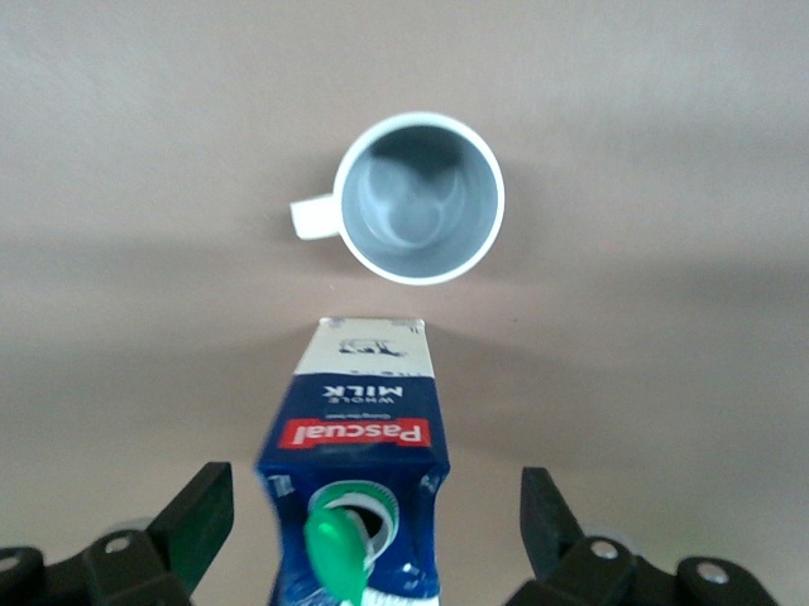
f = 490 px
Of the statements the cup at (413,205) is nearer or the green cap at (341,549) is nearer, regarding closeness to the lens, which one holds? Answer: the green cap is nearer
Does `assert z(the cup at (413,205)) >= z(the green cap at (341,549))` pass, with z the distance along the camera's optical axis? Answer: yes
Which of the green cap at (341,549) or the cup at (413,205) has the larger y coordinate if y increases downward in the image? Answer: the green cap
